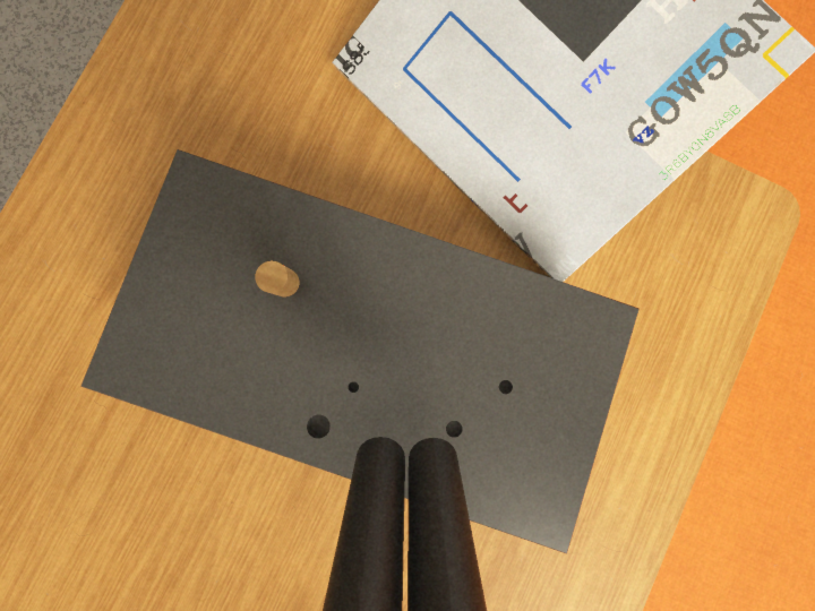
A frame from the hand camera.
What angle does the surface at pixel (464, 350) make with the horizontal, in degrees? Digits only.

0

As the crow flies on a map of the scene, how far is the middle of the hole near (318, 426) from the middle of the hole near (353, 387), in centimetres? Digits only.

2.0

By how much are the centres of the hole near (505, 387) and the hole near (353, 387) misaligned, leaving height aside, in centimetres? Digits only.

5.9

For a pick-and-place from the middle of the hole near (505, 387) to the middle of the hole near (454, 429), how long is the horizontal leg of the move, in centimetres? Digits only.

2.6

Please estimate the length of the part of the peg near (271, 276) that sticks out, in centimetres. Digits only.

1.5

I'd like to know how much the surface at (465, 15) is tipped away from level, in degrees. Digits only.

16

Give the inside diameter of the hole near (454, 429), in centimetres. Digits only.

0.6

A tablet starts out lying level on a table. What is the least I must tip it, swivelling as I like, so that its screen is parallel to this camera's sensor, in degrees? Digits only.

4

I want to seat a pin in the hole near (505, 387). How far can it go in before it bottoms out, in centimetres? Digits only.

0.5

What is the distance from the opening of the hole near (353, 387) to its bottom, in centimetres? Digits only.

0.6

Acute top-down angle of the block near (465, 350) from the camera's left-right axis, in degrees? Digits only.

19

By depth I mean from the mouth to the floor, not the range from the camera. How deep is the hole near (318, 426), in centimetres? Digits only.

0.6

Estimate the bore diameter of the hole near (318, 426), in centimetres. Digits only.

0.9

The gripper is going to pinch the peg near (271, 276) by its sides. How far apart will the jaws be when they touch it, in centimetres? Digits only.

1.1

